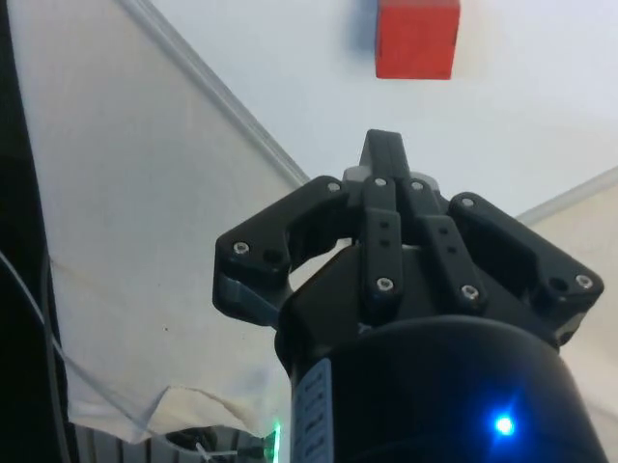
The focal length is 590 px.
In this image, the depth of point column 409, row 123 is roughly 18.9 inches.
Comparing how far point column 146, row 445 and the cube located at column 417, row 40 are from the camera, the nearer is the cube located at column 417, row 40.
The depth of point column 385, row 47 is 14.8 inches.
